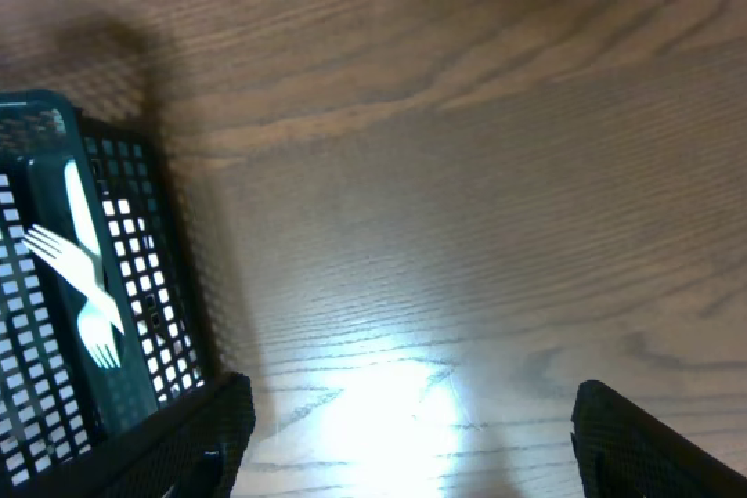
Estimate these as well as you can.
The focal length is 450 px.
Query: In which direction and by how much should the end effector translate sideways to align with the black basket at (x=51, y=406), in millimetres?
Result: 257mm left, more or less.
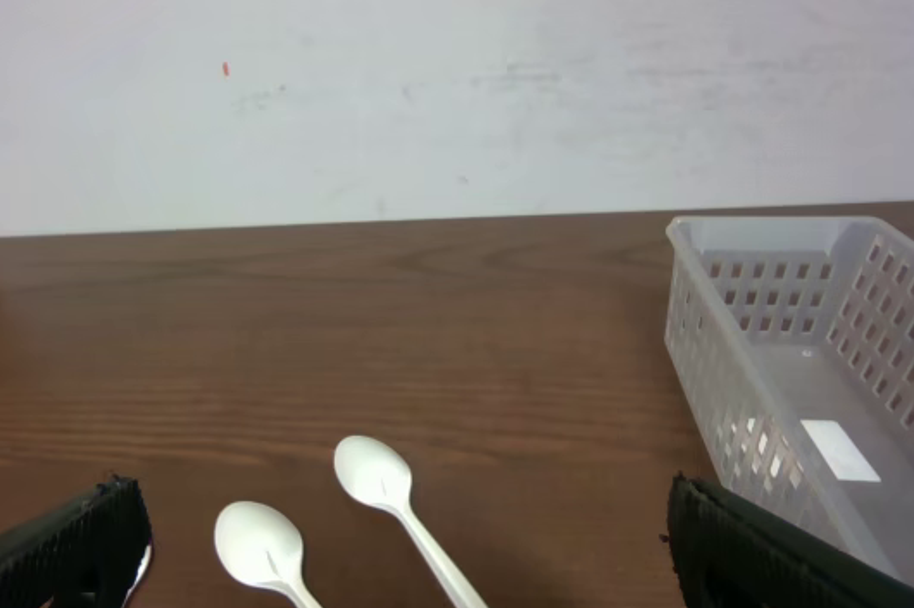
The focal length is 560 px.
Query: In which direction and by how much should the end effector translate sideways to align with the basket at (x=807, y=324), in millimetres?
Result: 269mm right, more or less.
